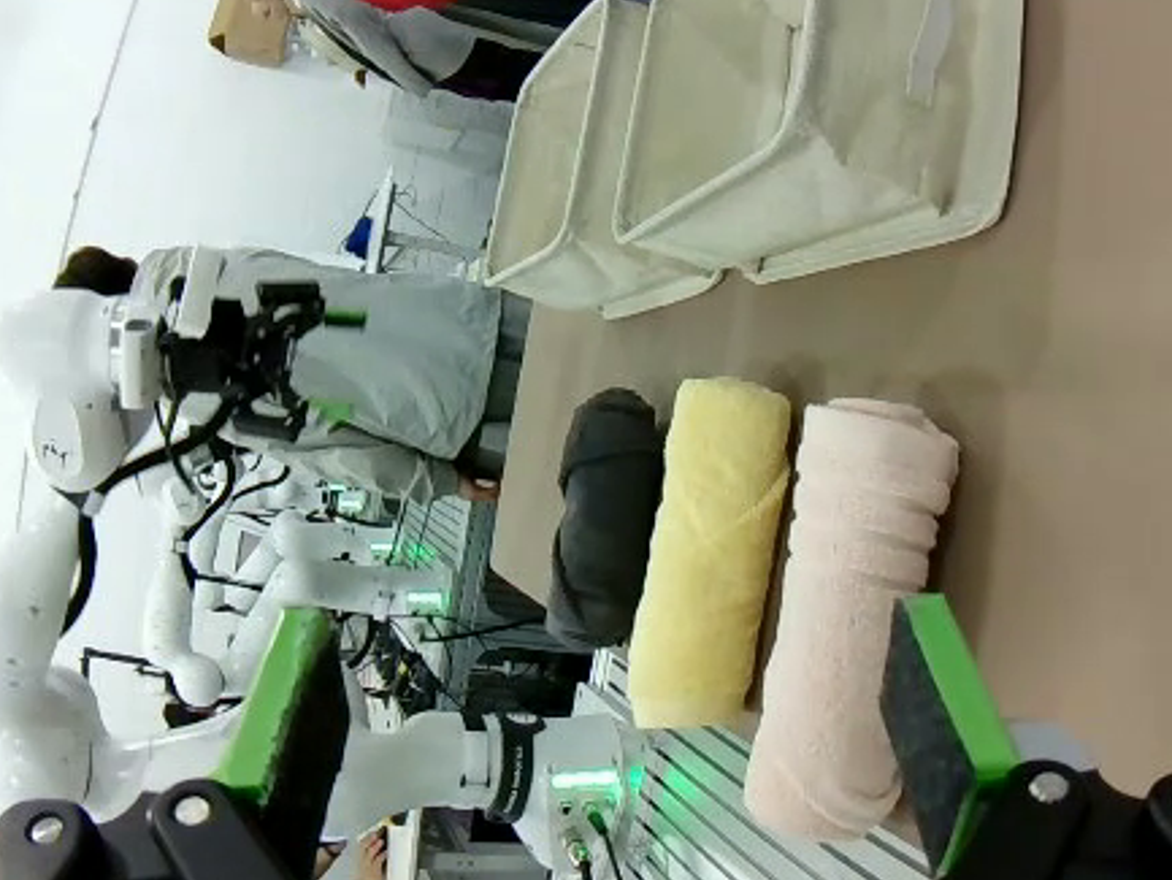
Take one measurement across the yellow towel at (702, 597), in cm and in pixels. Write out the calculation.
True span ≈ 21.8 cm
Edge pixels: (679, 728), (741, 384)
Span in pixels = √((741 − 679)² + (728 − 384)²) = 350 px
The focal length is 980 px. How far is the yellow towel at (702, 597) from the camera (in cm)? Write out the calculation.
Distance = focal length × true span ÷ span in pixels = 980 × 21.8 ÷ 350 = 61.0 cm
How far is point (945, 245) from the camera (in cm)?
52.2
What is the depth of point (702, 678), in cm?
58.1
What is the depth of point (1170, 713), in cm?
32.6
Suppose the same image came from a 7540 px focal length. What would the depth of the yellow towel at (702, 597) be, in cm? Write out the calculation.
Distance = focal length × true span ÷ span in pixels = 7540 × 21.8 ÷ 350 = 469.6 cm
